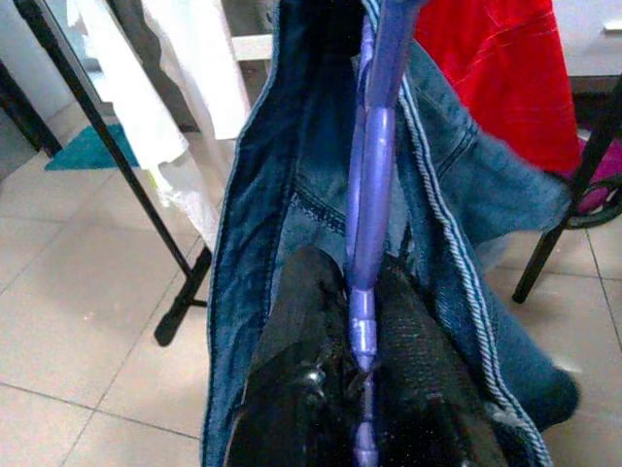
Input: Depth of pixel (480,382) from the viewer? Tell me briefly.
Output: The camera is 72 millimeters from pixel (480,382).
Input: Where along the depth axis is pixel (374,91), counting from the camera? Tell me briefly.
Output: 64 millimeters or so.
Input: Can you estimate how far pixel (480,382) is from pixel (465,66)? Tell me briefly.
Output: It's about 422 millimeters.
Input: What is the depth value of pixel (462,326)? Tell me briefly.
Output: Its depth is about 77 millimeters.
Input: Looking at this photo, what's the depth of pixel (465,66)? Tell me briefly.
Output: Roughly 418 millimeters from the viewpoint.
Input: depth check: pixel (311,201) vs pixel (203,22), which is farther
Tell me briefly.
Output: Pixel (203,22) is the more distant one.
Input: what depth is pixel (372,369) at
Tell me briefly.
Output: It's about 64 millimeters away.
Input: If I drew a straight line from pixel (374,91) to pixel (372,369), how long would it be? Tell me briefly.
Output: 45 millimeters or so.
